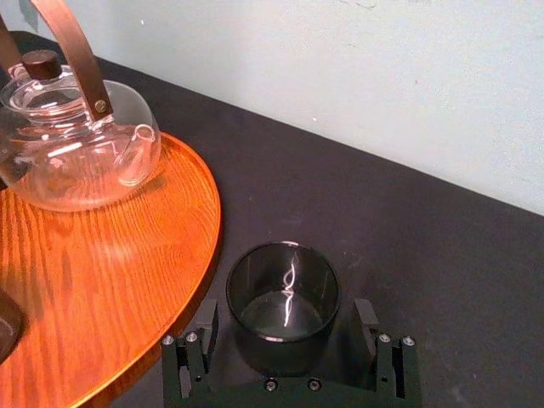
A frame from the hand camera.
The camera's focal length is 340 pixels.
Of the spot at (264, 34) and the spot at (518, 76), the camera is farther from the spot at (264, 34).
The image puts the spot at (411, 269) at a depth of 263 millimeters.
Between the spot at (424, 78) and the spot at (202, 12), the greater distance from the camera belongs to the spot at (202, 12).
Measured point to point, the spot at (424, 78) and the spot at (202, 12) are 272 millimeters apart.
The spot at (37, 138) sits 262 millimeters from the camera.
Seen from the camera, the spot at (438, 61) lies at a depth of 285 millimeters.
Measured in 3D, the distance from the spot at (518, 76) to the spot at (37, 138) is 380 millimeters.
